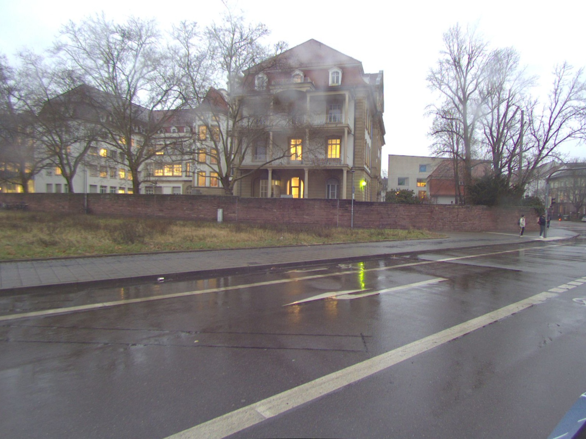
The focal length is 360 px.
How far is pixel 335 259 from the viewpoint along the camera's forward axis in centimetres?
1191

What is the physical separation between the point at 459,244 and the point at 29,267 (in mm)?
17107

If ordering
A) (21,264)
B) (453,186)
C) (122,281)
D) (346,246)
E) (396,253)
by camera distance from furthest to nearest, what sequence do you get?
1. (453,186)
2. (346,246)
3. (396,253)
4. (21,264)
5. (122,281)

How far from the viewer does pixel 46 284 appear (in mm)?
7062

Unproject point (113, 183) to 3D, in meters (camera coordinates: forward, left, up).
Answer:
(69.95, 34.09, 6.55)

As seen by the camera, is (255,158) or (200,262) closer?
(200,262)

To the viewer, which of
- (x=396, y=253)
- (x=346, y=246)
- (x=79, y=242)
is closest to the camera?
(x=79, y=242)

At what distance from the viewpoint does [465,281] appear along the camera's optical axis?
8.42m

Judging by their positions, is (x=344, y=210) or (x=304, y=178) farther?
(x=304, y=178)

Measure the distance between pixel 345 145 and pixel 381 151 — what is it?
87.8 ft

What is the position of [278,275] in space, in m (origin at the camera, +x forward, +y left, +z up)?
(9.00, 0.34, -1.33)

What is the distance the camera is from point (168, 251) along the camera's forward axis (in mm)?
11393

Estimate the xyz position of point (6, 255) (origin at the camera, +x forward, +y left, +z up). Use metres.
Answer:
(9.20, 7.09, -0.86)

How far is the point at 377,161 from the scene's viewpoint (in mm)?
55435

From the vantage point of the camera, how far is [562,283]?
842 cm

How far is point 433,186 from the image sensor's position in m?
67.3

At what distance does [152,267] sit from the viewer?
29.2ft

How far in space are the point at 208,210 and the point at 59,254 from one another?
2435 centimetres

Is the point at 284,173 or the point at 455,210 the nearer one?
the point at 455,210

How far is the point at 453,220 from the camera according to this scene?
31.1 meters

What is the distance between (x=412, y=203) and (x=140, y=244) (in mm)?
23889

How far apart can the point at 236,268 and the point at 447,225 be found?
25.9 m

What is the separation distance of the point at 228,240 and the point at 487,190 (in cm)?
2629
